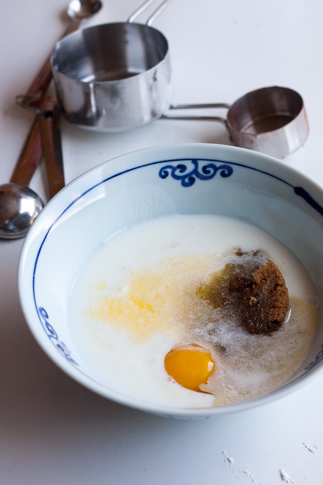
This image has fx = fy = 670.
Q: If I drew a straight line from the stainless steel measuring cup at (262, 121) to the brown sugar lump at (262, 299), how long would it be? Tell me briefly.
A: The distance is about 17.9 cm.
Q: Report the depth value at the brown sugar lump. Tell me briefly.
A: 37.9 cm from the camera.
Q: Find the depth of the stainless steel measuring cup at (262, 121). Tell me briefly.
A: 50.6 cm.
